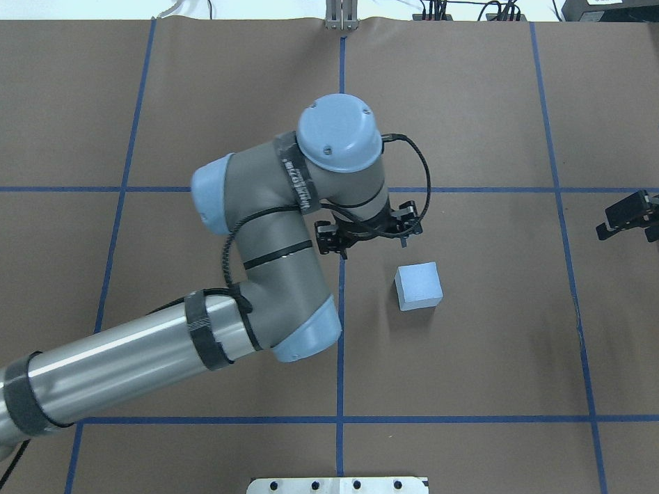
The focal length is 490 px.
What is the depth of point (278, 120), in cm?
94.8
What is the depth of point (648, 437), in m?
0.757
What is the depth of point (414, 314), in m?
0.819
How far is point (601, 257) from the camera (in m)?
0.857
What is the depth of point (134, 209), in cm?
88.1
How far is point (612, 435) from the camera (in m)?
0.756
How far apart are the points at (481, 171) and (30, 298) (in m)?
0.820
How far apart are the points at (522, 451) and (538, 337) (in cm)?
18.0
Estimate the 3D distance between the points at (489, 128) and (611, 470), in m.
0.619
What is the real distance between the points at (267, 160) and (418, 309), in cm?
43.8
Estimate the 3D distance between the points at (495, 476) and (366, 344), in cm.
27.6
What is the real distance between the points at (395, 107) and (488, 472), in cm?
67.4
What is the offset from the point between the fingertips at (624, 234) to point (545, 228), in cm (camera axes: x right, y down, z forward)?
-5.3, -1.6, 15.8
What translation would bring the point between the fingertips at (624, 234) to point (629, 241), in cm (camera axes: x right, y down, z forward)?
9.4, 0.7, 15.3
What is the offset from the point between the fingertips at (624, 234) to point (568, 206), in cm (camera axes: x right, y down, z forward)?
-0.4, -5.6, 17.7
